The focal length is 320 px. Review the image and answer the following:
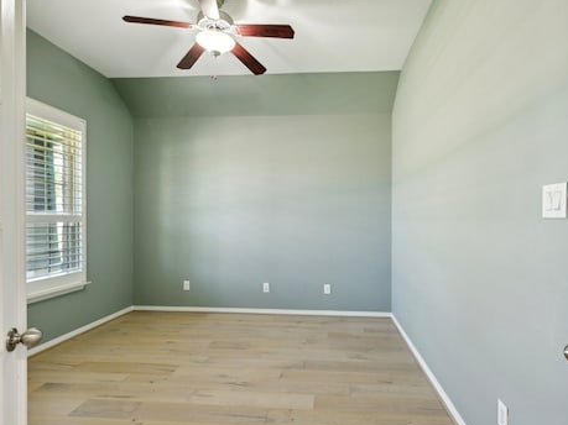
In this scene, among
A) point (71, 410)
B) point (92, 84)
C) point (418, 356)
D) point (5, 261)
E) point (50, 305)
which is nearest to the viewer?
point (5, 261)

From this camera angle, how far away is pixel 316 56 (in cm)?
323

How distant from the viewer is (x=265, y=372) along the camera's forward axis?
2.49m

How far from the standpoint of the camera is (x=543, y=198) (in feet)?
3.45

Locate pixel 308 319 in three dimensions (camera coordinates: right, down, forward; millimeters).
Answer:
(315, 1292, 3804)

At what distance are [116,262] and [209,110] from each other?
2.22m

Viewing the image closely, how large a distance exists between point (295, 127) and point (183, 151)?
1484 mm

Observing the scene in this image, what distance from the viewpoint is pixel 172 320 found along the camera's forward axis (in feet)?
12.8

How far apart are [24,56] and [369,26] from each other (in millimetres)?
2467

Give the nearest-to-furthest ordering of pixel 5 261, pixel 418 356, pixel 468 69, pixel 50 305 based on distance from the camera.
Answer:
pixel 5 261
pixel 468 69
pixel 418 356
pixel 50 305

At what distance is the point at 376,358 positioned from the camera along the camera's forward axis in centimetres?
267

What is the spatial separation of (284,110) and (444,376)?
10.8ft

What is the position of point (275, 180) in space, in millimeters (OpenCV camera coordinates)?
(-89, -398, 4118)

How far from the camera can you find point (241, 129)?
4198 mm

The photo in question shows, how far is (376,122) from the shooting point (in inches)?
155

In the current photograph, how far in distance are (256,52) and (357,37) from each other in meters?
0.98

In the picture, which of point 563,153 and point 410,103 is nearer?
point 563,153

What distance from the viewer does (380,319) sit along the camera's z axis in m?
3.78

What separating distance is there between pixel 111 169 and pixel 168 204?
0.75 m

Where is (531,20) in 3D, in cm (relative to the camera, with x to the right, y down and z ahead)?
(92, -71, 114)

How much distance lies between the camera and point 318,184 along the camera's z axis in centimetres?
404

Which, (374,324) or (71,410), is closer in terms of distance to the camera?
(71,410)

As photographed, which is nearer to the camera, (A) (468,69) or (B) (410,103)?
(A) (468,69)
